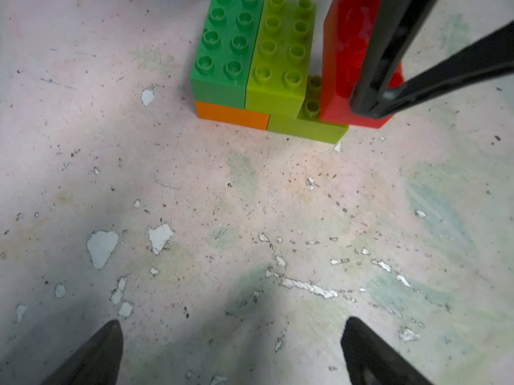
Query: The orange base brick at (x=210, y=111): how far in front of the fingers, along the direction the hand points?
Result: around 9.6 cm
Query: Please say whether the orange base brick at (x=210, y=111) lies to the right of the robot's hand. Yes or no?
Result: no
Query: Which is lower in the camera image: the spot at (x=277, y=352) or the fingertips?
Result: the spot at (x=277, y=352)
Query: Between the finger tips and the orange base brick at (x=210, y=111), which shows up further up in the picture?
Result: the orange base brick at (x=210, y=111)
